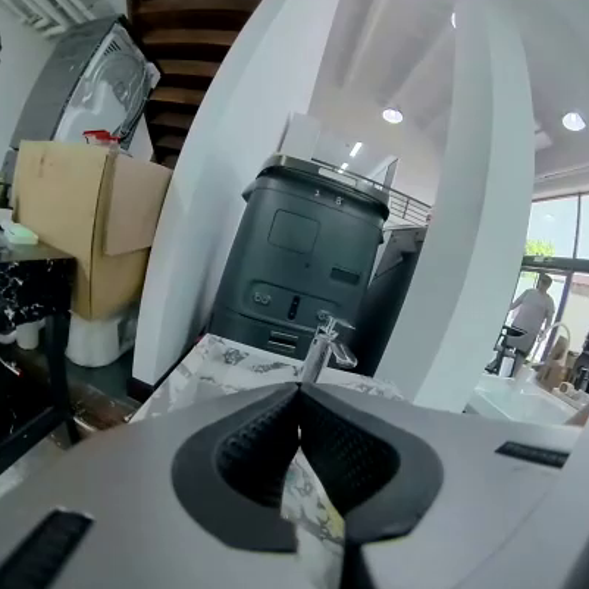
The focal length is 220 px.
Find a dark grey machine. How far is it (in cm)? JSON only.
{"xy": [304, 265], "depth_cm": 75.2}
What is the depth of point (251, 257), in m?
0.75
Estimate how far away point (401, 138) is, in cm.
417.2
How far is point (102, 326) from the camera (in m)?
0.77
